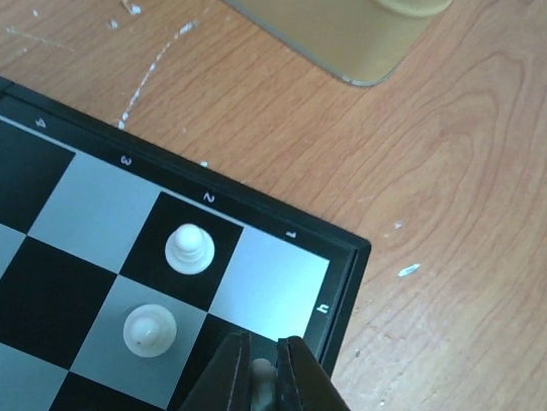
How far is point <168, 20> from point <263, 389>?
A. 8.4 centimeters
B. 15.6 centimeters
B.
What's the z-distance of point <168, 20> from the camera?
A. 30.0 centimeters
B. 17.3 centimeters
B.
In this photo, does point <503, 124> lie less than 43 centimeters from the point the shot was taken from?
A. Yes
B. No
A.
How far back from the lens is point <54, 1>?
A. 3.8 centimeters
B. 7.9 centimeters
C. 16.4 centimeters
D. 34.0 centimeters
C.
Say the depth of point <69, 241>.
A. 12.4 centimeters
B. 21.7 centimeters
A.
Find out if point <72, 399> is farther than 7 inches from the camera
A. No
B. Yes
A.
